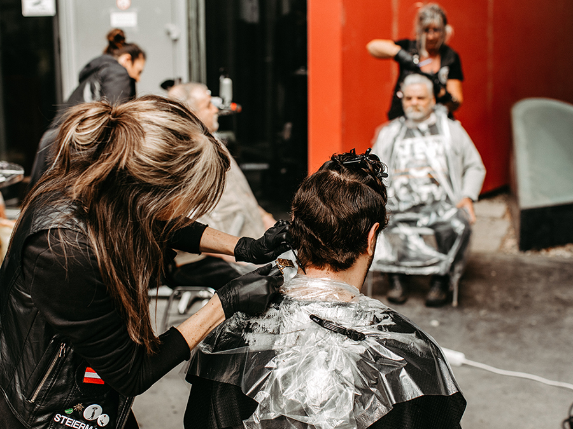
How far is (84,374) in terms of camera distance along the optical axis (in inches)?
48.1

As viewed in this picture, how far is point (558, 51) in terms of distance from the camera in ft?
21.6

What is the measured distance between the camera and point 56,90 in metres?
4.68

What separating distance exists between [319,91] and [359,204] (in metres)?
2.97

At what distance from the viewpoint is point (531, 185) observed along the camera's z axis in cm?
475

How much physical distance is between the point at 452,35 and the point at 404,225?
2.15 m

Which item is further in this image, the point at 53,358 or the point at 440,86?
the point at 440,86

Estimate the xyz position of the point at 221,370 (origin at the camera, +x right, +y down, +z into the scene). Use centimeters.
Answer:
(-15, 35, 135)

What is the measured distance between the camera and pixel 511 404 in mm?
2534

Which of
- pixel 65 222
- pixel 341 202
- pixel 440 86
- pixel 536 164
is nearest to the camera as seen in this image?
pixel 65 222

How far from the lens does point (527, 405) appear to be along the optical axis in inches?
99.5

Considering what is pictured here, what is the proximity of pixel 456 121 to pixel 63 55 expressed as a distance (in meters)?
2.96

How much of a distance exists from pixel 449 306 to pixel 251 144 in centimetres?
190

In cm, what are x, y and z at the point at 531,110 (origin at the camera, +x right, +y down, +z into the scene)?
(215, -91, 522)

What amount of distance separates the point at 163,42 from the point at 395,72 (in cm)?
176

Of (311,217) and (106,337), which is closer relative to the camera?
(106,337)

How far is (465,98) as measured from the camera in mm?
5344

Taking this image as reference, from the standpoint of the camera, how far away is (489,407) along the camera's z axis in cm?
252

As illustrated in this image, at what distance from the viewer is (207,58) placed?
4467 mm

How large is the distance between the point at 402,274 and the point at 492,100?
271cm

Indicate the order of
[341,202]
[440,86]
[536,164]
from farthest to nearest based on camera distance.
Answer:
[536,164]
[440,86]
[341,202]

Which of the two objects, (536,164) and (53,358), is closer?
(53,358)

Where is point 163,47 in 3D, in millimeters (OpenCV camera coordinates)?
(-916, -1240, 4435)
